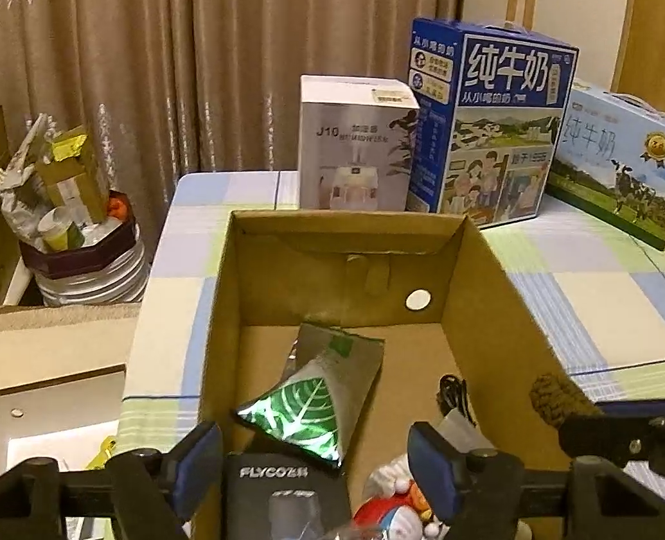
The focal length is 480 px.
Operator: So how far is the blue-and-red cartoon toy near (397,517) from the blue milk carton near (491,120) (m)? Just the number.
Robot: 0.477
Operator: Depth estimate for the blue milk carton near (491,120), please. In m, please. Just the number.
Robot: 0.557
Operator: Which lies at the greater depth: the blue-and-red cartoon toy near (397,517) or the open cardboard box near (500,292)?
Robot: open cardboard box
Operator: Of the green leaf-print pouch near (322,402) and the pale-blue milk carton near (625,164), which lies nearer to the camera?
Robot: green leaf-print pouch
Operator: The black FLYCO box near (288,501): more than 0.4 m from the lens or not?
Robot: no
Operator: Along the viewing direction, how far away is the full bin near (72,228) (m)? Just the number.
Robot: 0.959
